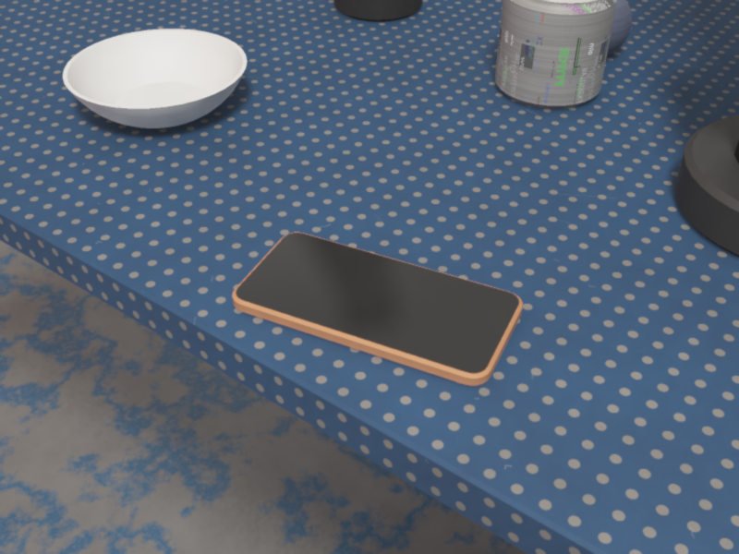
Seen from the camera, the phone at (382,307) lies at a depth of 47.1 cm.
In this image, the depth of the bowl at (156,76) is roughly 68.9 cm.
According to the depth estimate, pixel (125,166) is 59.7 cm from the camera.
